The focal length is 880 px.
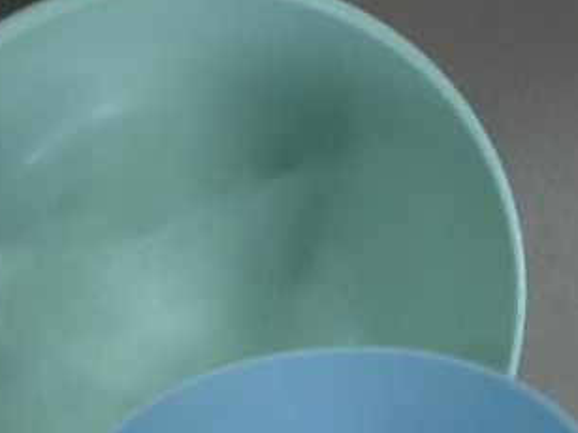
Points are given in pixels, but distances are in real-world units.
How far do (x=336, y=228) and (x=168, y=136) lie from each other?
0.048 m

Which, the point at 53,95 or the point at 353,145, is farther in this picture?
the point at 353,145

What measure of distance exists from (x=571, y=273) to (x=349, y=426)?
0.113 meters

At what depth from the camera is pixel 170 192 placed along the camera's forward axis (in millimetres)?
210

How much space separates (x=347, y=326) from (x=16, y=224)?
0.086m

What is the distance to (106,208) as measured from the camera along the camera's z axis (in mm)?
205

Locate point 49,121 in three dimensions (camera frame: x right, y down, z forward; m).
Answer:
(-0.053, -0.021, 0.192)

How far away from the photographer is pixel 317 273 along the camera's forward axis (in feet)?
0.736

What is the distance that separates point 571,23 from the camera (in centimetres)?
24.2

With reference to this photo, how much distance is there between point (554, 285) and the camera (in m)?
0.259

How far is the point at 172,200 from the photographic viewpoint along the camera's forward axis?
0.210 metres

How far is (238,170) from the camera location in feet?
0.700

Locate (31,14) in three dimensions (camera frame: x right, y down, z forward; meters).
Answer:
(-0.050, -0.040, 0.169)

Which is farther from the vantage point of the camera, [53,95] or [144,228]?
[144,228]

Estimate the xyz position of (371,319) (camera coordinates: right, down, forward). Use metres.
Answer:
(0.021, 0.026, 0.223)

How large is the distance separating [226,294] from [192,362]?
0.062 feet

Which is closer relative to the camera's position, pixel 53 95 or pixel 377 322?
pixel 53 95

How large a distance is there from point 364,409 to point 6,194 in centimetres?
9.0

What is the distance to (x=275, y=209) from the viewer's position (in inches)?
8.61

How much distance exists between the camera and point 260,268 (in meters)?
0.221

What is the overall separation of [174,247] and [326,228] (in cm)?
3.8
